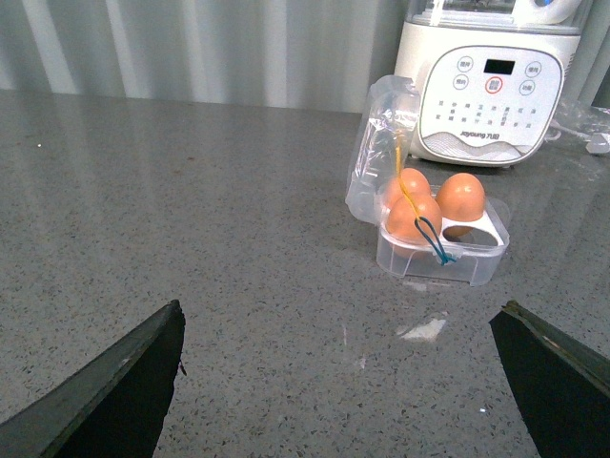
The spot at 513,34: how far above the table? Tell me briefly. The spot at 513,34 is 16.8 centimeters above the table.
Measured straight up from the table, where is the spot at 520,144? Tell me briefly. The spot at 520,144 is 5.1 centimeters above the table.
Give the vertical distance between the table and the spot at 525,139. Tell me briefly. Measured up from the table, the spot at 525,139 is at 5.7 centimeters.
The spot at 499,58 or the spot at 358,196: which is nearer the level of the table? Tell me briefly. Of the spot at 499,58 and the spot at 358,196, the spot at 358,196 is lower.
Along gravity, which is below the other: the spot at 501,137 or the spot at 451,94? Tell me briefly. The one that's lower is the spot at 501,137.
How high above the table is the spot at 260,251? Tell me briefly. The spot at 260,251 is 0.0 centimeters above the table.
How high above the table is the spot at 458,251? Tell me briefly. Relative to the table, the height of the spot at 458,251 is 3.3 centimeters.
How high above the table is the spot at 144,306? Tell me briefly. Measured up from the table, the spot at 144,306 is at 0.0 centimeters.
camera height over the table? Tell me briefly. The lens's height over the table is 18.9 centimeters.
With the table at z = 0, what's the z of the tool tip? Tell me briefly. The fingertips are 11.8 centimeters off the table.
